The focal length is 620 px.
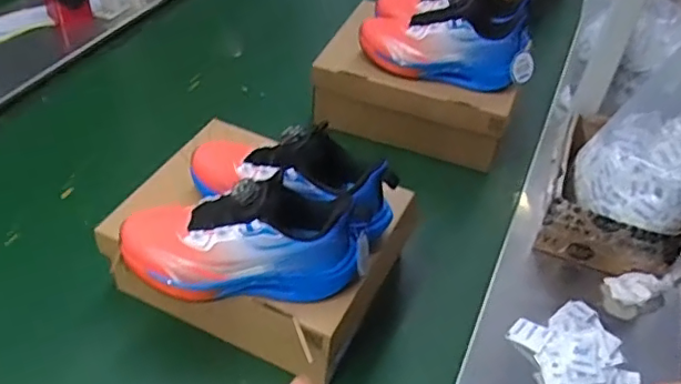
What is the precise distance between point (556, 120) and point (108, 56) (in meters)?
0.98

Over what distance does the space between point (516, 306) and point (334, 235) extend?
0.41 meters

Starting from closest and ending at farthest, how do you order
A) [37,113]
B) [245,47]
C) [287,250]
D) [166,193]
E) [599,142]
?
[287,250]
[166,193]
[599,142]
[37,113]
[245,47]

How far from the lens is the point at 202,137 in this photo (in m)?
0.84

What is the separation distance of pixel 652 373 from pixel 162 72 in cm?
110.9

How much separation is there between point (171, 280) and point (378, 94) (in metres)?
0.50

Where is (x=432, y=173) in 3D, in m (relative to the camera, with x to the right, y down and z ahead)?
(0.145, -0.029, 0.978)

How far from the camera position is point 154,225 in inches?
24.99

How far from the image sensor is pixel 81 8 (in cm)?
122.3

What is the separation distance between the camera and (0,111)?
1.04 m

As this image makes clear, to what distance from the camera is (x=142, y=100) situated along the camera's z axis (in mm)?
1404

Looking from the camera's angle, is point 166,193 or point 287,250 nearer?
point 287,250

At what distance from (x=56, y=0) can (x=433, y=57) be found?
762 millimetres

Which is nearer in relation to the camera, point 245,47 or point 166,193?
point 166,193

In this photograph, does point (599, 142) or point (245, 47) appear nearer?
point (599, 142)

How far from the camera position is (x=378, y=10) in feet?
3.42

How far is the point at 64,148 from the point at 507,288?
785 millimetres

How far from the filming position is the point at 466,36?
35.87 inches

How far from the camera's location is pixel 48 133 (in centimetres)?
108.3

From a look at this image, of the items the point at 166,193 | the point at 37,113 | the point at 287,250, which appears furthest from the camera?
the point at 37,113

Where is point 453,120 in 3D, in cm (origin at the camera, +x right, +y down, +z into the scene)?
(17.3, -11.0, 95.1)

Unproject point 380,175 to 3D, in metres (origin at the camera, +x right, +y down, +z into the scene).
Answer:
(0.042, -0.017, 0.648)

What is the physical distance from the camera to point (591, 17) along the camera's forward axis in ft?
3.04
